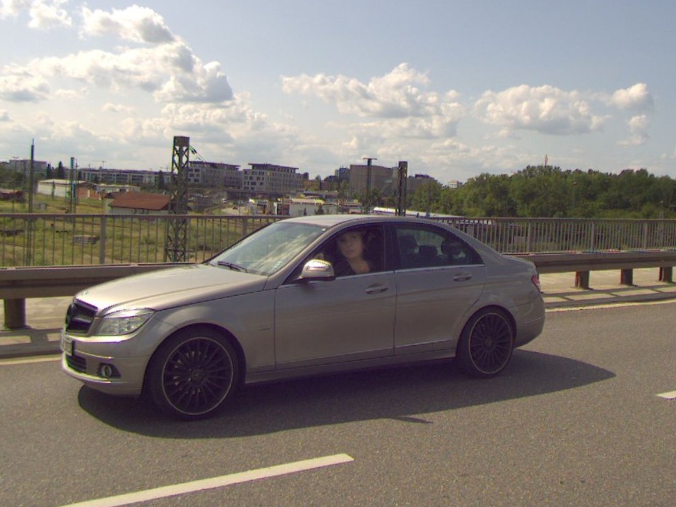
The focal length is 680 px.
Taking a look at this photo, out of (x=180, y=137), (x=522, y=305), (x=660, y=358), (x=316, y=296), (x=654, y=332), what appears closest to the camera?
(x=316, y=296)

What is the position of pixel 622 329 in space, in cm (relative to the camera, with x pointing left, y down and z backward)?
(-348, 88, -860)

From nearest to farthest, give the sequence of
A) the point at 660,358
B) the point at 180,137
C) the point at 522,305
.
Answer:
the point at 522,305
the point at 660,358
the point at 180,137

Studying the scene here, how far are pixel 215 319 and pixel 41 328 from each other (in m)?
3.38

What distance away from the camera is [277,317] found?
5147 mm

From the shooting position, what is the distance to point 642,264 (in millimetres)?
15515

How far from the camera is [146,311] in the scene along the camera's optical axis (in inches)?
200

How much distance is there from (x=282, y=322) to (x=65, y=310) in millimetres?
4188

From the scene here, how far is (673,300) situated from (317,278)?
8.37 metres

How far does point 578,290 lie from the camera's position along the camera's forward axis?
11635 mm

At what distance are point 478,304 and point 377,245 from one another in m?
1.06

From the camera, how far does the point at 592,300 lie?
1097 cm

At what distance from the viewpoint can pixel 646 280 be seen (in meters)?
13.2

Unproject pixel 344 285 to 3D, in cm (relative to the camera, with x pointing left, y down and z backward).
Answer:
(-5, 24, -546)

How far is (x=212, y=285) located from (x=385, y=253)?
5.47 feet

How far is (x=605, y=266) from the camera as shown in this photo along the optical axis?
48.4ft

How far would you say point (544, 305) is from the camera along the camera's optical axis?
6657mm

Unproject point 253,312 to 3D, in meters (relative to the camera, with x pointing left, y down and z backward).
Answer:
(0.62, 0.41, -5.04)

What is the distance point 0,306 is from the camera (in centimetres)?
816

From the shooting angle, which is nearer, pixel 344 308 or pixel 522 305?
pixel 344 308

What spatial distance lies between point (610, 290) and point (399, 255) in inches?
272

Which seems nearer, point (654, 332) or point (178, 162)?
point (654, 332)

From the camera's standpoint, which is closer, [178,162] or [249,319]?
[249,319]
